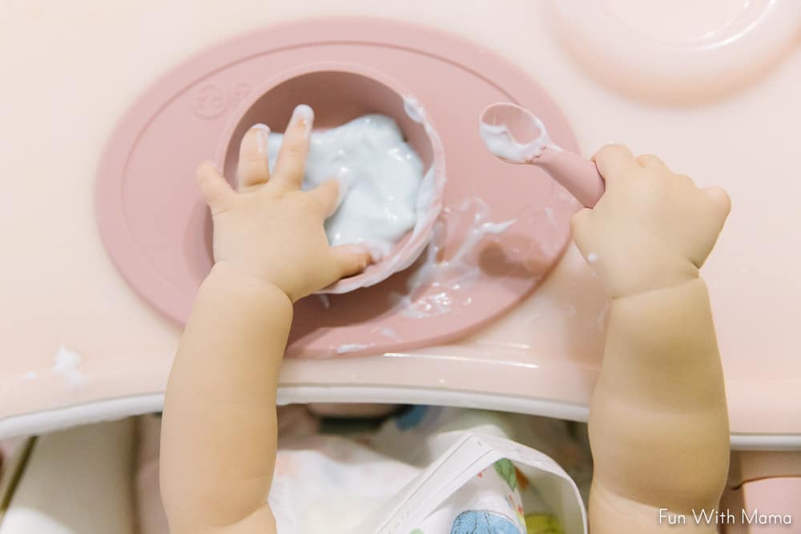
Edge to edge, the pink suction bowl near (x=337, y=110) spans 9.0 cm.
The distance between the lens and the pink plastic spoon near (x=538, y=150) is 40.1 cm.
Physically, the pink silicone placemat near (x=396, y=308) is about 20.0 cm in length.
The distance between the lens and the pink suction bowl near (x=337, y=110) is 46.0 cm.
